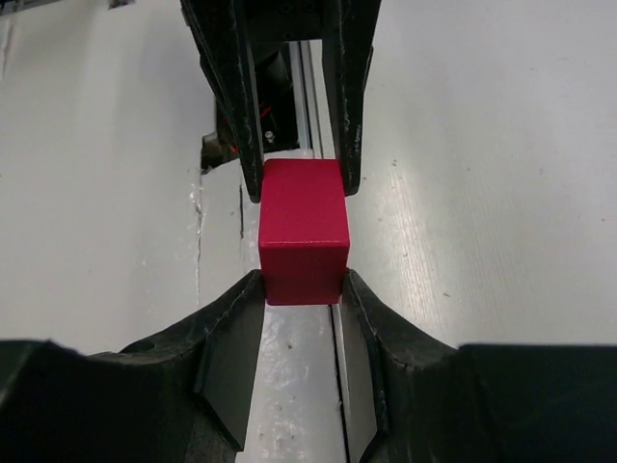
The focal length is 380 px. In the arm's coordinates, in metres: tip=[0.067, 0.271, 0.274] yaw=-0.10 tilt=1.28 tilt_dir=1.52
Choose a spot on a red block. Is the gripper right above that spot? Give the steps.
Red block: pixel (301, 217)
Going straight down, the gripper lands at: (302, 277)
Offset right in the image ≈ 0.003 m
Offset up in the image ≈ 0.015 m
Image right, in the arm's axes = (cos(yaw), sin(yaw)) = (cos(-0.10), sin(-0.10)) = (0.995, -0.100)
Image up, in the arm's axes = (-sin(yaw), cos(yaw)) = (0.100, 0.995)
Move = offset right × image right + offset up × image up = 0.003 × (0.995, -0.100) + 0.015 × (0.100, 0.995) = (0.004, 0.015) m
Target = tip + move = (0.067, 0.271) + (0.004, 0.015) = (0.071, 0.286) m
Length of the move = √(0.004² + 0.015²) = 0.016 m
Lined up (within 0.02 m)? 0.016 < 0.02, so yes
